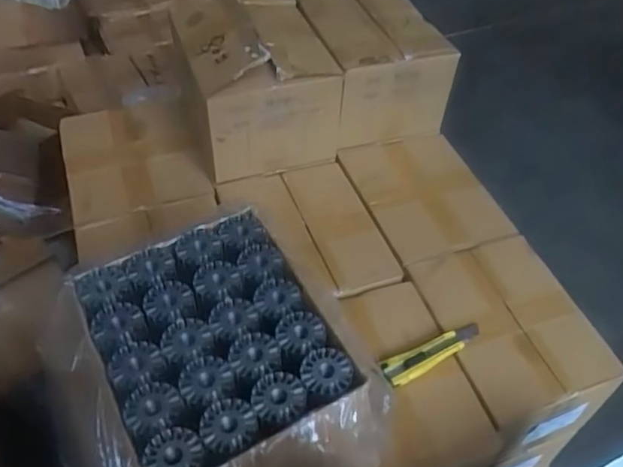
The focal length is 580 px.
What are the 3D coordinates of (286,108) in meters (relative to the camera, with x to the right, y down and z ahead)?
(-0.039, -0.200, 0.932)

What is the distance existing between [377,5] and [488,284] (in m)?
0.56

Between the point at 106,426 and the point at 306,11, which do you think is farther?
the point at 306,11

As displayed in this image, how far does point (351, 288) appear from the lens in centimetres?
85.8

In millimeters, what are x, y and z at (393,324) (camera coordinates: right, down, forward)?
(116, 129, 813)

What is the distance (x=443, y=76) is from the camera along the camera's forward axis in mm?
1030

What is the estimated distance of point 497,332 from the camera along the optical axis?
2.654ft

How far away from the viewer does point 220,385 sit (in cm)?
57.1

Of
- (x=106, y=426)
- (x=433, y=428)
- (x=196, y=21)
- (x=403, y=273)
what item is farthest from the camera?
(x=196, y=21)

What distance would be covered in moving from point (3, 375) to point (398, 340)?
31.42 inches

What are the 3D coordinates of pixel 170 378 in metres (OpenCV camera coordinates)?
(-0.138, 0.142, 0.582)

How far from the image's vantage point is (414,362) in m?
0.76

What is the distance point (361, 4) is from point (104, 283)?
2.313 feet

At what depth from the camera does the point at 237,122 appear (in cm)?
92.1

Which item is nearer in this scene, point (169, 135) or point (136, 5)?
point (169, 135)

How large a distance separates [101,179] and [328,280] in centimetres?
47.0

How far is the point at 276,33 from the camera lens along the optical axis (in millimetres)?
996

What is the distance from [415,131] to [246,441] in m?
0.72

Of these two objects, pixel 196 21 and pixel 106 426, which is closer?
pixel 106 426

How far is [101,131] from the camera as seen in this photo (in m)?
1.08

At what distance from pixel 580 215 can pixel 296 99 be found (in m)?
1.52

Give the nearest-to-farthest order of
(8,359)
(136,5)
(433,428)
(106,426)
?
(106,426)
(433,428)
(8,359)
(136,5)

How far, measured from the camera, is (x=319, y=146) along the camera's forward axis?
3.314ft
